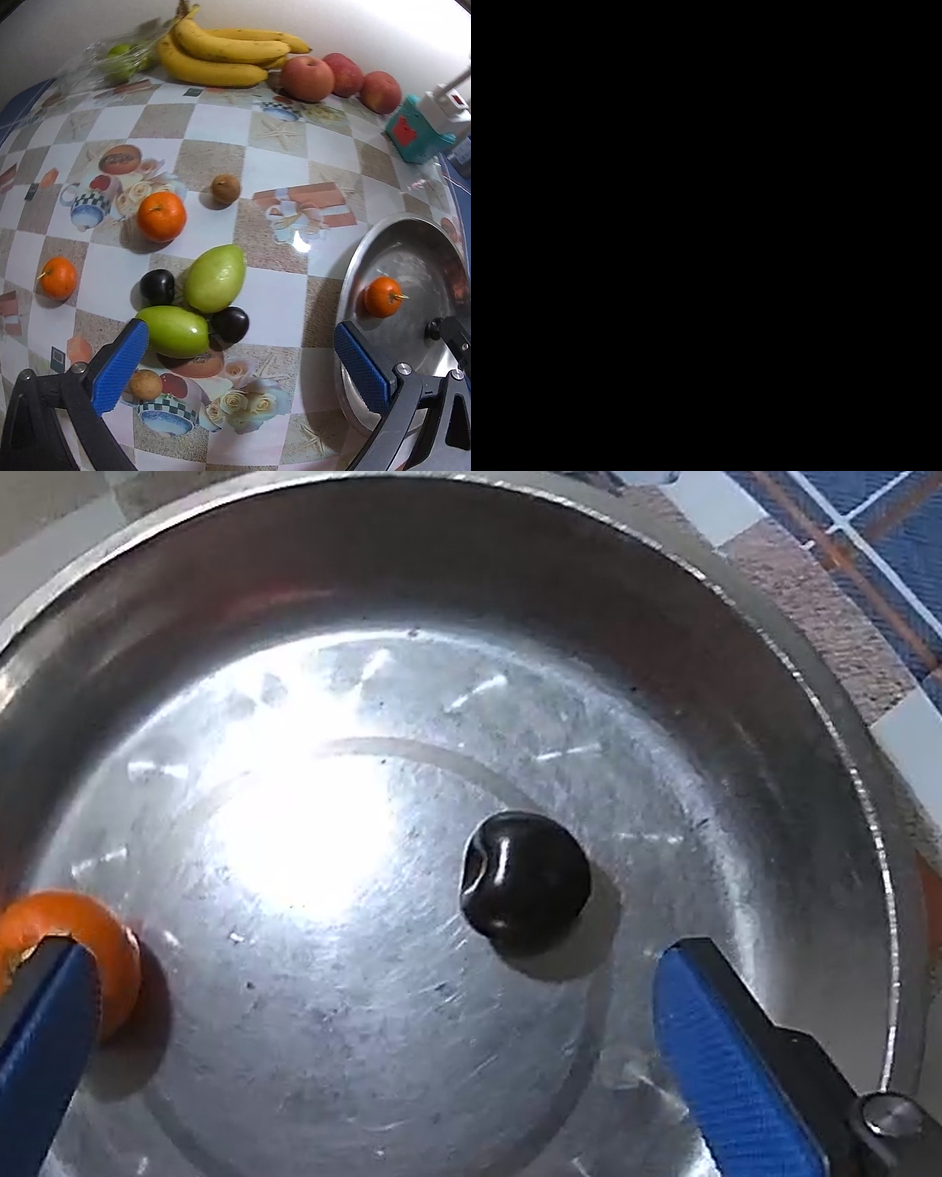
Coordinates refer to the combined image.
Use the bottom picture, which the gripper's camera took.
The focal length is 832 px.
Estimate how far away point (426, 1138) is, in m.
0.163
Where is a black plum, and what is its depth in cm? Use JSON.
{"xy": [521, 879], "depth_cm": 15.9}
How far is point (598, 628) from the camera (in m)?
0.187
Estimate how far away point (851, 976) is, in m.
0.137
